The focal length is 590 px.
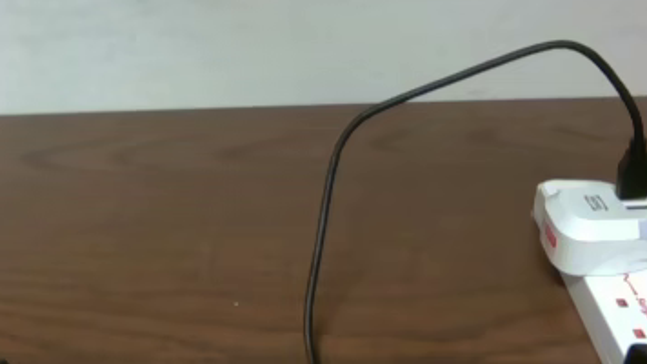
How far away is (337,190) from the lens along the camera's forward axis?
1.508 feet

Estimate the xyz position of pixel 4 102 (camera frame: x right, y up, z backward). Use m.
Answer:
(-0.354, 0.088, -0.641)

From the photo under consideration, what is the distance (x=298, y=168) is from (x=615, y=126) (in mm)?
277

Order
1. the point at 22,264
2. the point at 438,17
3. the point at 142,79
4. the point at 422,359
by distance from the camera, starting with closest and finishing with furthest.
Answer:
1. the point at 422,359
2. the point at 22,264
3. the point at 438,17
4. the point at 142,79

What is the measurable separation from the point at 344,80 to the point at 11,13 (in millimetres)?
347

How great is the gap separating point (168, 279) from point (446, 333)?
0.583 ft

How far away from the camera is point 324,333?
327mm

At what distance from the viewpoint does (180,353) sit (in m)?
0.32

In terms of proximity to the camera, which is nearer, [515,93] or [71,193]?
[71,193]

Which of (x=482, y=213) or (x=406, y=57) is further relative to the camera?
(x=406, y=57)

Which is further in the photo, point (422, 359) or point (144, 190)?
point (144, 190)

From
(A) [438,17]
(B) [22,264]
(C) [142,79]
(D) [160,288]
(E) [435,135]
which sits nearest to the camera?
(D) [160,288]

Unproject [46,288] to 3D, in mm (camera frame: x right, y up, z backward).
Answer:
(-181, -69, -376)

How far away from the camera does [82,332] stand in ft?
1.11

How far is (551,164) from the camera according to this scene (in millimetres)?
470

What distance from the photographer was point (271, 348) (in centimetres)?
32.0

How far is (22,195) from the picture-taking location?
1.598ft

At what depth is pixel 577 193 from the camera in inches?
14.02

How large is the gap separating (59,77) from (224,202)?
29.7cm

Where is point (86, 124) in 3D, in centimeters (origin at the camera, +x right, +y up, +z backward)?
(-24.7, 6.0, -60.6)

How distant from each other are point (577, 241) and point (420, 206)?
0.409 feet

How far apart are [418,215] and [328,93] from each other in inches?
9.41

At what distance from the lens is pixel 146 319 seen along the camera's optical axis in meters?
0.35
